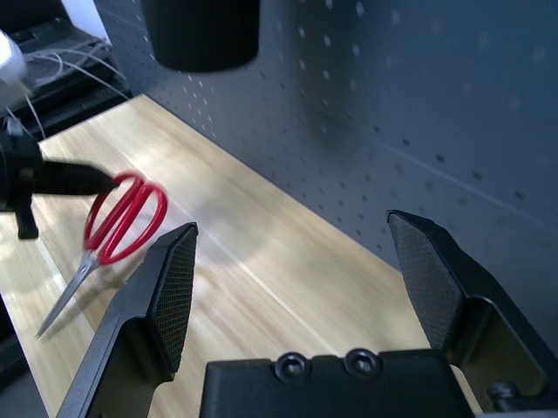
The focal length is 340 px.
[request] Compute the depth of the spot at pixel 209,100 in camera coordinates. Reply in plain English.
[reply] Along the camera's viewing axis, the spot at pixel 209,100 is 38.2 cm out.
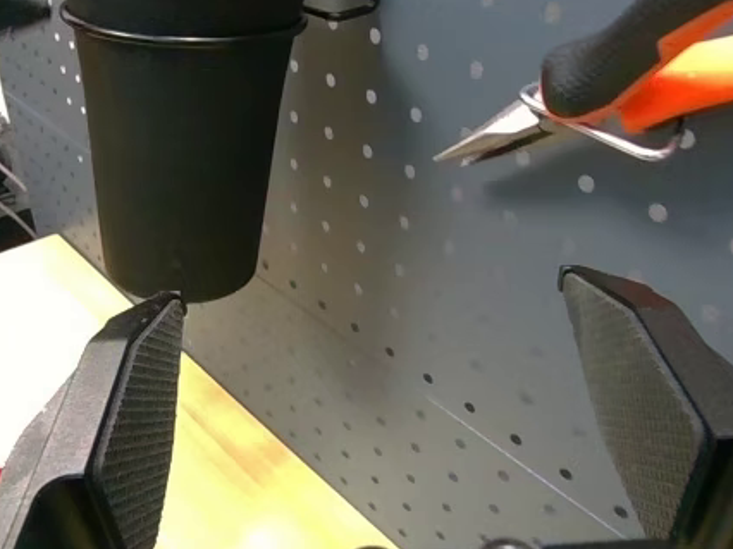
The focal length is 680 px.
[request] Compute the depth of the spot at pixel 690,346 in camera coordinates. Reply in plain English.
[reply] Along the camera's viewing axis, the spot at pixel 690,346 is 9.5 cm out.
